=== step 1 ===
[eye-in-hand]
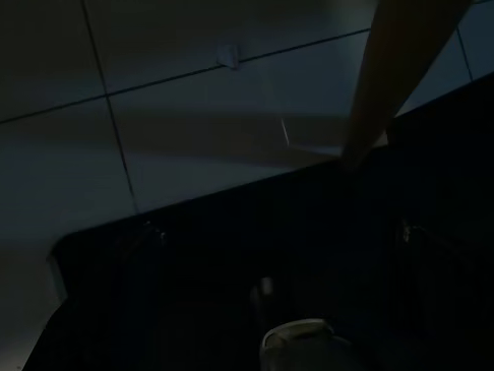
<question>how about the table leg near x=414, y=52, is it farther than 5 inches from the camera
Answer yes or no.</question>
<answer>Yes</answer>
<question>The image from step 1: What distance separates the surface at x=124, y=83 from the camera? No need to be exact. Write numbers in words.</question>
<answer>Twenty-six inches</answer>
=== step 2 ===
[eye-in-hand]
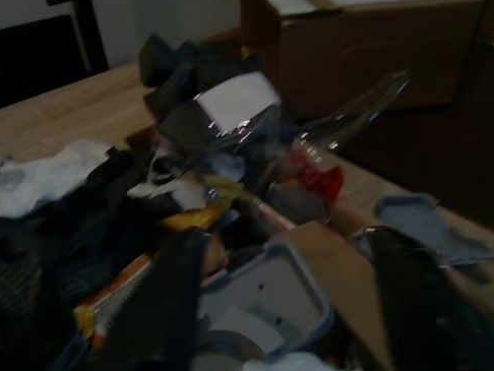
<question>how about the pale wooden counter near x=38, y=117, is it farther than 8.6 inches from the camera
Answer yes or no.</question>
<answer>Yes</answer>
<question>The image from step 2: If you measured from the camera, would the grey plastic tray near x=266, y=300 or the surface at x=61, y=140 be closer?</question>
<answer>The grey plastic tray near x=266, y=300</answer>
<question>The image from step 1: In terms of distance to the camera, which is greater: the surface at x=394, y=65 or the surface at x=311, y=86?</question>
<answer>The surface at x=311, y=86</answer>
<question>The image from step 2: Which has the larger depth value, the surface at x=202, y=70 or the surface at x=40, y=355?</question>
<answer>The surface at x=202, y=70</answer>
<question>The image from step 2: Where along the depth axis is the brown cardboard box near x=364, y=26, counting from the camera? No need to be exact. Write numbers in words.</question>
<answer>Seventeen inches</answer>
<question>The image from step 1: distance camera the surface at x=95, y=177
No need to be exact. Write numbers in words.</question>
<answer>Twenty-six inches</answer>
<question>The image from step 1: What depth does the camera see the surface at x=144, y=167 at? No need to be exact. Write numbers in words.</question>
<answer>Twenty-six inches</answer>
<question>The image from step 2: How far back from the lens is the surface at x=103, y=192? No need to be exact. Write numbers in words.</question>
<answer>Ten inches</answer>
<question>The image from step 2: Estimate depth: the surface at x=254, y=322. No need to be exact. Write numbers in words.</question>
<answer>Seven inches</answer>
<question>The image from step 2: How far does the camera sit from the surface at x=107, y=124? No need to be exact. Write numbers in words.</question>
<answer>Seventeen inches</answer>
